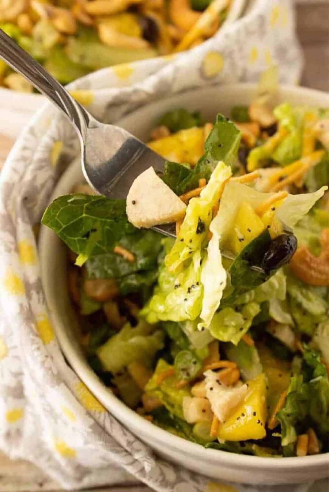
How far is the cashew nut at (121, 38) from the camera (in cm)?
50.3
